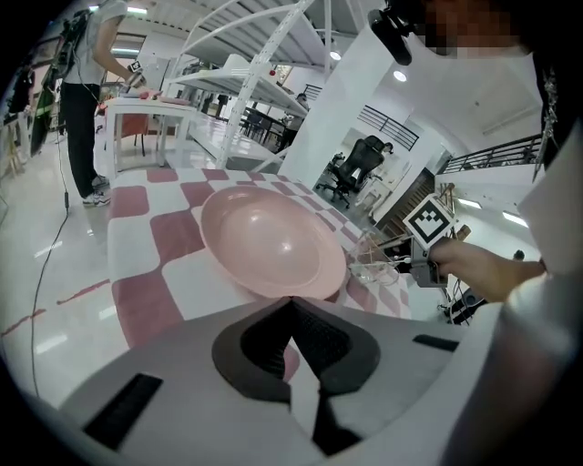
Is point (271, 265) or the pink plate at pixel (269, 240) the nearer one? Tell me briefly. -> point (271, 265)
What distance separates point (261, 251) from the camera? A rough figure will do. Tell me briefly. -> Approximately 21 centimetres.
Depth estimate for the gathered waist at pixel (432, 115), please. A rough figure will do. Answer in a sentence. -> No gathered waist in view, so I can't say.
